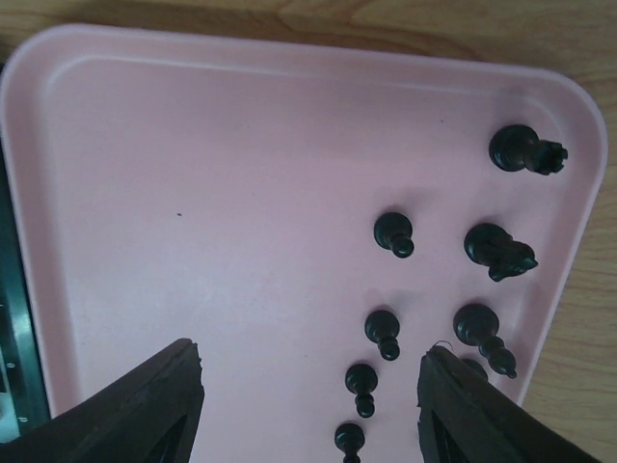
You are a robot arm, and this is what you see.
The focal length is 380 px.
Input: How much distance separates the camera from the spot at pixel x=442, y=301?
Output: Approx. 17.0 cm
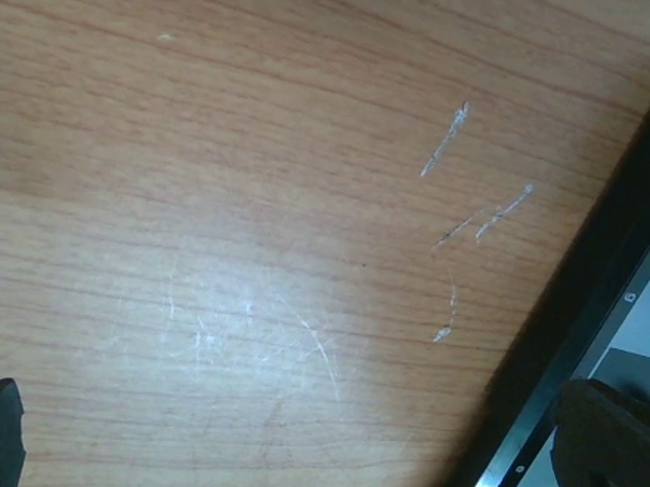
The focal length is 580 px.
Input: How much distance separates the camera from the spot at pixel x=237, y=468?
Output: Approx. 17.4 cm
